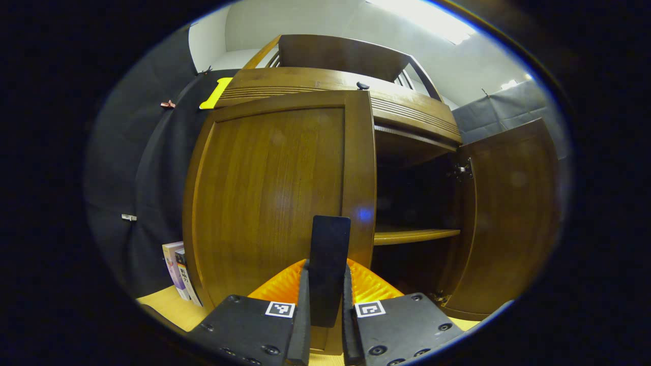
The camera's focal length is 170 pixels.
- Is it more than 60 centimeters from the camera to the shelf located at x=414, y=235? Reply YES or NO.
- NO
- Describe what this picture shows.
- A fisheye view shows a gripper with orange fingers in front of a brown wooden cabinet, with one door standing open on the right and black cloth hanging on the left.
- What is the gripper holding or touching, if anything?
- The gripper appears to have a flat, dark rectangular object between its fingers.
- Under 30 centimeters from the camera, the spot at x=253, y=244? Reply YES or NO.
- YES
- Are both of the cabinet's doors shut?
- No, the door on the right is open.
